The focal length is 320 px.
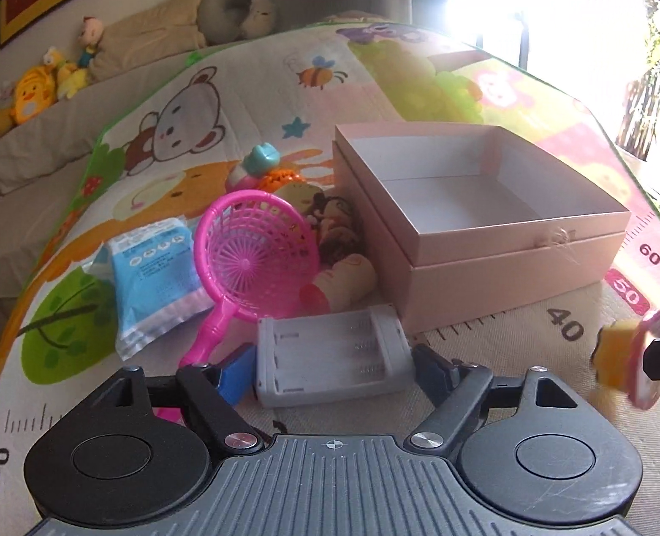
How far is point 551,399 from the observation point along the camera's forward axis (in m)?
0.07

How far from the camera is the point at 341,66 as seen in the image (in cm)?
45.3

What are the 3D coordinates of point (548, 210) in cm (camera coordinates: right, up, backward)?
(21.8, 5.8, -25.7)

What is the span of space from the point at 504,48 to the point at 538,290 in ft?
10.19

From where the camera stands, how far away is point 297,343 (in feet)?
0.48

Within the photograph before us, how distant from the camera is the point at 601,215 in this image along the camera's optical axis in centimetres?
15.1

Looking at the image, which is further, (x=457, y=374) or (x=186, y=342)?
(x=186, y=342)

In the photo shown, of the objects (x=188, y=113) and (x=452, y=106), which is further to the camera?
(x=188, y=113)

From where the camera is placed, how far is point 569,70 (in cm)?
142.8

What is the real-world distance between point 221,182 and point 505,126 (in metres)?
0.42

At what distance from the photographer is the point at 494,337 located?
0.17 metres

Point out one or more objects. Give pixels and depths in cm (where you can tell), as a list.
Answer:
- grey battery holder (332, 353): 14.4 cm
- teal-capped toy (265, 163): 27.8 cm
- pink box (493, 264): 15.2 cm
- pink toy net (252, 255)
- blue packet (151, 272): 16.4 cm

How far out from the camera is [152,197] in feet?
1.13

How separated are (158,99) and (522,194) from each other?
2.328 ft

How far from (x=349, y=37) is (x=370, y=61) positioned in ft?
0.30

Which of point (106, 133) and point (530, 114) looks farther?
point (106, 133)

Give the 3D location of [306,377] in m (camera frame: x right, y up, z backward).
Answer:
(-0.011, -0.049, -0.136)

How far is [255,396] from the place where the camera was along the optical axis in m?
0.14
